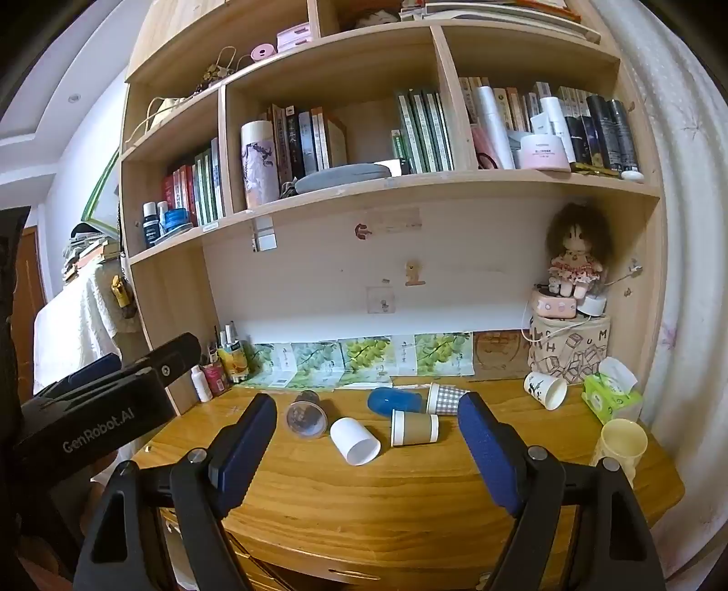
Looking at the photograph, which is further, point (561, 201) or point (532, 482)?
point (561, 201)

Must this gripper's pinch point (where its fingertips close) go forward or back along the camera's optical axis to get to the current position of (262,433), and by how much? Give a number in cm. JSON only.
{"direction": "back", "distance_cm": 3.2}

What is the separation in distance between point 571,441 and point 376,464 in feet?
1.214

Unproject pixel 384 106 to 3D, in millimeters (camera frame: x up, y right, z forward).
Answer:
(535, 40, 551)

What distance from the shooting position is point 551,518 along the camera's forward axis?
0.149ft

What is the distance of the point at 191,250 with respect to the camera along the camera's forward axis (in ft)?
2.373

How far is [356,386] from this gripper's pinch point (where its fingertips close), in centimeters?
61.1

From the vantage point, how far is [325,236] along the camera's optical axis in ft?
2.287

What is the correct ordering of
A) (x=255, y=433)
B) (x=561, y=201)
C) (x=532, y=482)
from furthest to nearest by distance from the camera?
(x=561, y=201) → (x=255, y=433) → (x=532, y=482)

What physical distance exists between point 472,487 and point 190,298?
853 mm

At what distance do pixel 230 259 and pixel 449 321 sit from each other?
661 millimetres

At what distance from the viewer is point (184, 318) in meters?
0.695

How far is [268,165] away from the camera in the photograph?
1.354 feet

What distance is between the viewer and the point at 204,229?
43.0 centimetres

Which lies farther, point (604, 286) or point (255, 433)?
point (604, 286)

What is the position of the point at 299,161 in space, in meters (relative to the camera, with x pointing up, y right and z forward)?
(0.324, -0.139, 0.493)

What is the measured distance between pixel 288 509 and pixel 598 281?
2.536 feet

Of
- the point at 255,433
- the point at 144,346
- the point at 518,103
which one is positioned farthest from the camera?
the point at 144,346

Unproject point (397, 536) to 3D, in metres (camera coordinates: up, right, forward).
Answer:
(-0.299, 0.041, 0.302)

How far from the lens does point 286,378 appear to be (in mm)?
812

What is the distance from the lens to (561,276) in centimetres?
52.1

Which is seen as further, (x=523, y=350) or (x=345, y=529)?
(x=523, y=350)

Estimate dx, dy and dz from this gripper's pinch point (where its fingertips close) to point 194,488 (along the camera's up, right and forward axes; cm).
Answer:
(-1.1, -5.0, -7.2)

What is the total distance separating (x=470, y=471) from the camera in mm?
394

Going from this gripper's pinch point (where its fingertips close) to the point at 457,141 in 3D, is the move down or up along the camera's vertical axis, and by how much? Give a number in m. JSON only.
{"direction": "up", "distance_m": 0.316}

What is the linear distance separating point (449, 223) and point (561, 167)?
357mm

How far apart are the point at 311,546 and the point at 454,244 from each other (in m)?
0.675
